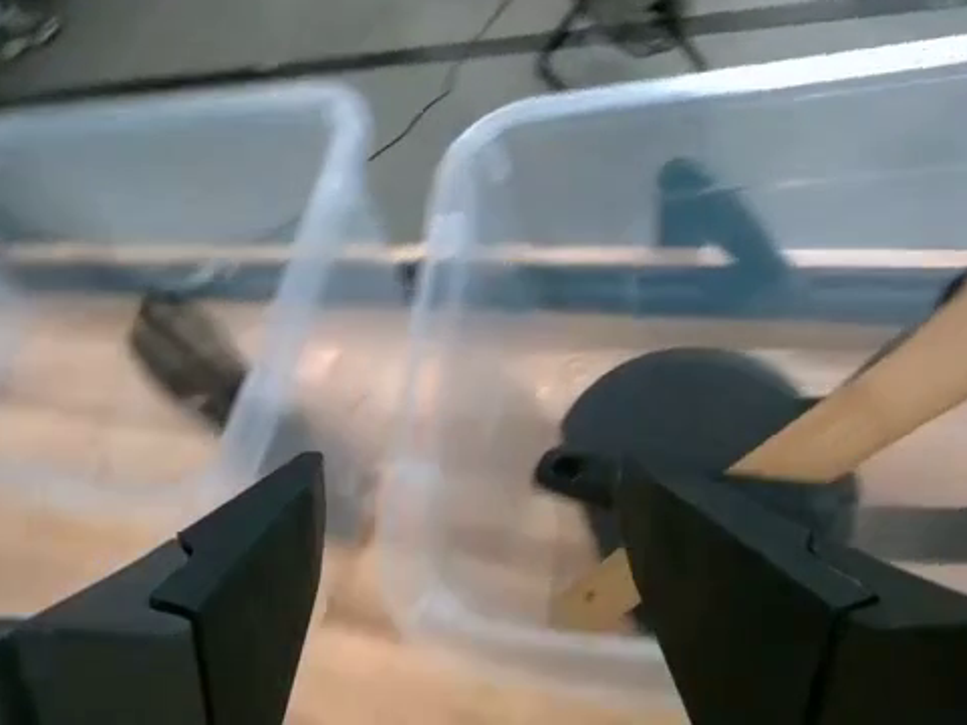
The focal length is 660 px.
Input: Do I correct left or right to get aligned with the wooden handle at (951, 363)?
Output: Right
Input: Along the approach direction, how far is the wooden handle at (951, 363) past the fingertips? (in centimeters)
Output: 9.2 cm
